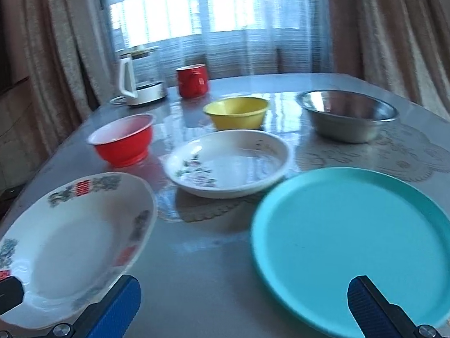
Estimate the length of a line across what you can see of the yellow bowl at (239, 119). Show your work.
Physical span ≈ 9.5 cm
Edges: (205, 113), (265, 112)
Span in pixels = sqrt((265 - 205)^2 + (113 - 112)^2) = 60 px
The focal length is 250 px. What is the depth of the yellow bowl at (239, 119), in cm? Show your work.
Distance = focal length * physical span / span in pixels = 250 * 9.5 / 60 = 39.6 cm
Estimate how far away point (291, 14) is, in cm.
95.9
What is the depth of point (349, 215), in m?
0.229
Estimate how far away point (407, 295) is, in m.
0.152
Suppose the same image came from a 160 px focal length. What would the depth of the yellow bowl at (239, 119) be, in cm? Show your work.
Distance = focal length * physical span / span in pixels = 160 * 9.5 / 60 = 25.3 cm
